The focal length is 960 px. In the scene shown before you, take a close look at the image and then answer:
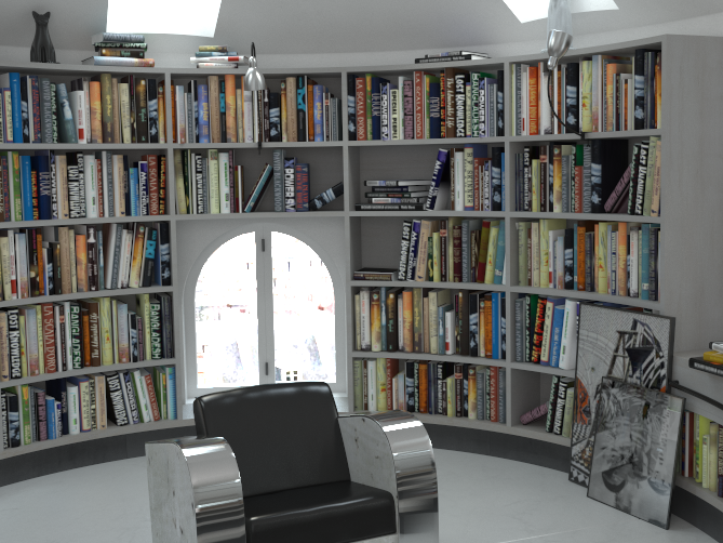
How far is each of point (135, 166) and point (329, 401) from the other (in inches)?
86.0

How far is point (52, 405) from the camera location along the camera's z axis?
4899mm

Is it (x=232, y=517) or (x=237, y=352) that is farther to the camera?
(x=237, y=352)

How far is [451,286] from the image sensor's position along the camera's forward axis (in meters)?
5.04

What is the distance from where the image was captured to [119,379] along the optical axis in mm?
5140

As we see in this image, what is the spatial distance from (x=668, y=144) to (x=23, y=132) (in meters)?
3.06

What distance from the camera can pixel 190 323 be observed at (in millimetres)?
5697

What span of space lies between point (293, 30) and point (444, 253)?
1.50 meters

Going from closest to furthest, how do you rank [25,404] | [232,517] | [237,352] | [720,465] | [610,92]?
[232,517] → [720,465] → [610,92] → [25,404] → [237,352]

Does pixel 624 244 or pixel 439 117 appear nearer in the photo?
pixel 624 244

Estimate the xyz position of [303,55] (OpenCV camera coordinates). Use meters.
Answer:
(-0.33, -1.23, 5.47)

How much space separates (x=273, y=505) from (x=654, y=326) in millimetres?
1910

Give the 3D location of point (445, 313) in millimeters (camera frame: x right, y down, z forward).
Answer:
(450, 221, 5104)

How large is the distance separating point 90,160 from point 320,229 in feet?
4.41

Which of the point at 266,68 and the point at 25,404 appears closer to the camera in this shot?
the point at 25,404

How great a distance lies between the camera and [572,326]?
4646mm

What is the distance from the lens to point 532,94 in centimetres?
469

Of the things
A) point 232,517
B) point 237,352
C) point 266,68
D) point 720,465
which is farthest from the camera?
point 237,352

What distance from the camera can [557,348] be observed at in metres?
4.72

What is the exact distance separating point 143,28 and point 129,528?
2620 mm

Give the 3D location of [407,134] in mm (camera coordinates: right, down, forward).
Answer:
(248, -727, 5075)

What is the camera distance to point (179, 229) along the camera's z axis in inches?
216

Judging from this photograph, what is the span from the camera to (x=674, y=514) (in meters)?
4.12
